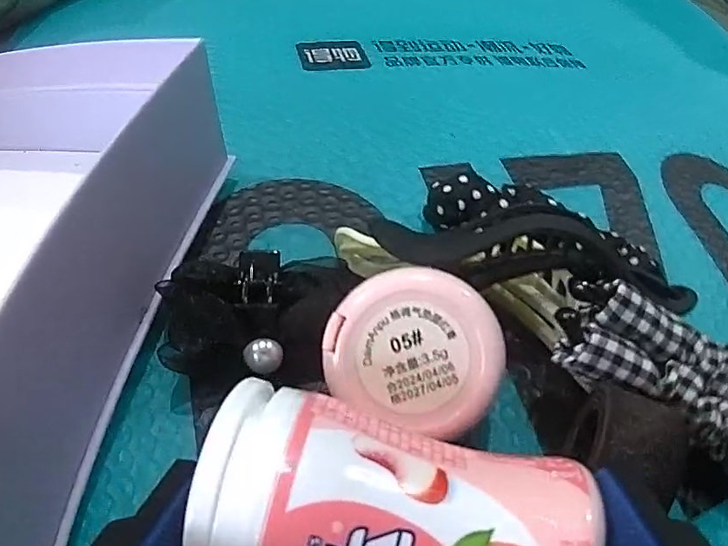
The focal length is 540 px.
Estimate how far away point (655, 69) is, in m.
0.332
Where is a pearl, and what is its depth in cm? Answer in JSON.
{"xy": [263, 356], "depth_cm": 15.1}
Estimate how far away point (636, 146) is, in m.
0.266
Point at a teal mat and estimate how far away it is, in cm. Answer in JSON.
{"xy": [507, 104], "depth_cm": 27.0}
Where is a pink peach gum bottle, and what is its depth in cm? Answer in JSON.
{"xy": [394, 529], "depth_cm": 9.2}
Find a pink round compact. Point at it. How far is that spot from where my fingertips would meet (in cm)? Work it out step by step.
Where the fingertips would meet: at (403, 455), depth ≈ 13.1 cm
Pink round compact: at (411, 349), depth ≈ 13.9 cm
Forward = object depth - fingertip depth = 13.9 - 13.1 = 0.8 cm
Right of the fingertips ≈ 0.2 cm
Down from the fingertips ≈ -2.6 cm
Straight-line distance = √(forward² + right² + down²) = √(0.8² + 0.2² + (-2.6)²) = 2.7 cm
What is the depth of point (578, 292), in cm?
16.7
